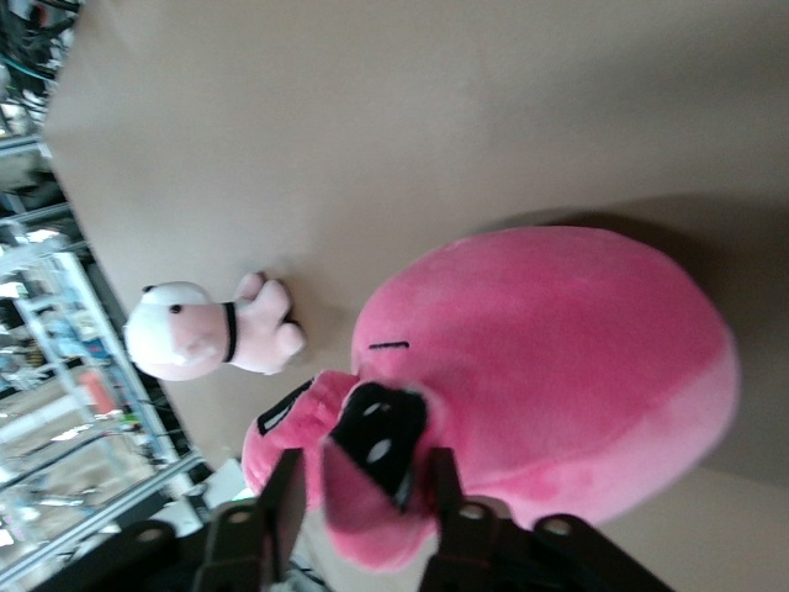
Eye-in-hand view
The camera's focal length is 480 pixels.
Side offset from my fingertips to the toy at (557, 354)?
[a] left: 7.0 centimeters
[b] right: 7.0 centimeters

[b] right: 7.0 centimeters

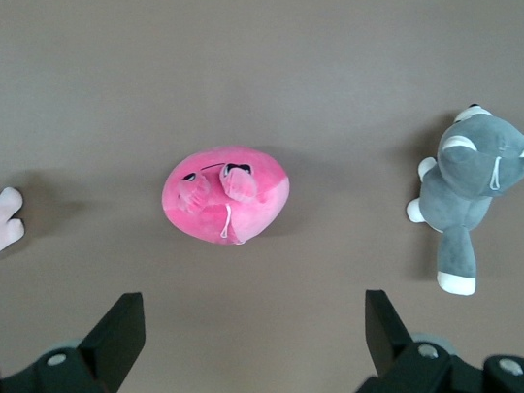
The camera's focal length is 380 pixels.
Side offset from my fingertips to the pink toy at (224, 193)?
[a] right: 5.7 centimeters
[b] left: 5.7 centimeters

[b] left: 5.7 centimeters

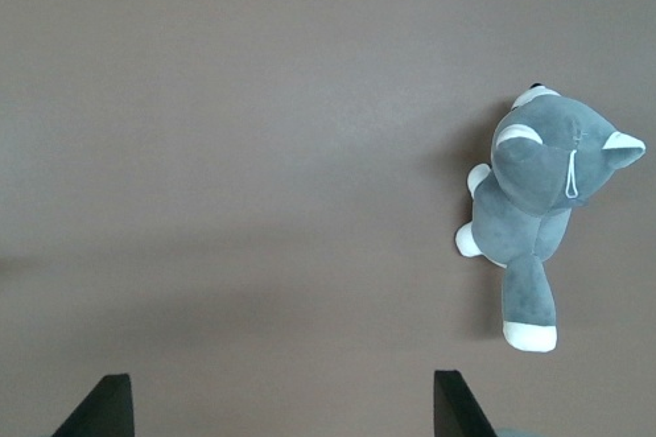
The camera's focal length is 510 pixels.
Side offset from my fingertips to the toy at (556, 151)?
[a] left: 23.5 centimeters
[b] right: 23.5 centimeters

[b] right: 23.5 centimeters

